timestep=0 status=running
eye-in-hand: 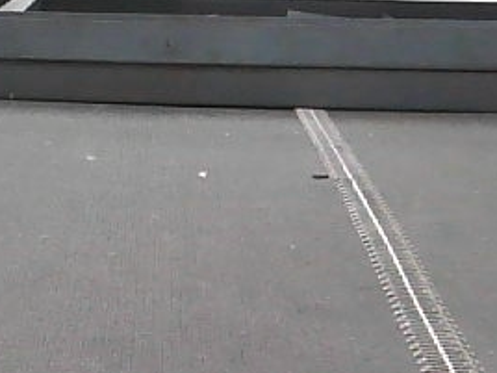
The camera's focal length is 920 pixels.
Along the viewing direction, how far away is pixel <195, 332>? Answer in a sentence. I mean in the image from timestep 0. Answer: From the lens, pixel <195, 332> is about 0.465 m away.
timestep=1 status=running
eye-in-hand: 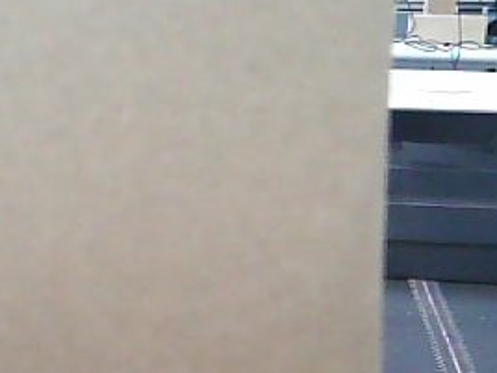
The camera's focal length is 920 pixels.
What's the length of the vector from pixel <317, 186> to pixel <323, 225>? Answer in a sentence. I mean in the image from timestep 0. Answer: Between pixel <317, 186> and pixel <323, 225>, the distance is 0.085 m.
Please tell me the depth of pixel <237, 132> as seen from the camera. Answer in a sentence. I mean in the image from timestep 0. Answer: From the lens, pixel <237, 132> is about 0.837 m away.
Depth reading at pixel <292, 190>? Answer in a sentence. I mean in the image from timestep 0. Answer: Relative to the camera, pixel <292, 190> sits at a depth of 0.698 m.
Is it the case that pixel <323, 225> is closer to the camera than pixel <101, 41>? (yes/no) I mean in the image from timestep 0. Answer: Yes.
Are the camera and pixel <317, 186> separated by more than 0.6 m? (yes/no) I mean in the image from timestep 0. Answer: Yes.
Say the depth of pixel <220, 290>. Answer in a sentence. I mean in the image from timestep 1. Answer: The distance from the camera to pixel <220, 290> is 0.086 m.
